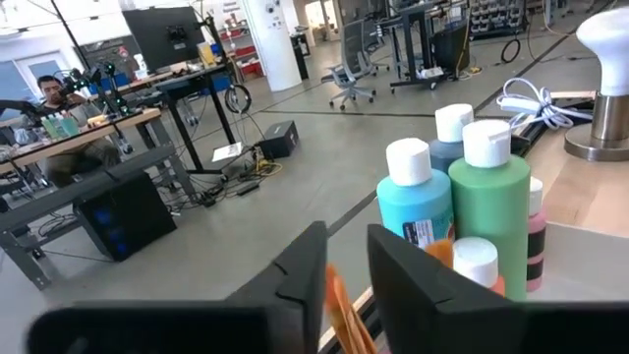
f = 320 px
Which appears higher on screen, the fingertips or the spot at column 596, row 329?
The fingertips

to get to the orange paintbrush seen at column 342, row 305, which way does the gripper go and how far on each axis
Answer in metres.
Left 0.001 metres, then down 0.025 metres, then back 0.005 metres

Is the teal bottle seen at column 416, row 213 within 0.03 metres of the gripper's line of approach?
No

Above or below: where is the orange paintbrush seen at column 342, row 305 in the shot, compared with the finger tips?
Below

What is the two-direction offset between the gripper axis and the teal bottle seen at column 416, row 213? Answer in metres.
Right 0.052 metres, then down 0.033 metres

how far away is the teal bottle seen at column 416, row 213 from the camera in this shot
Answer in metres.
0.201 metres

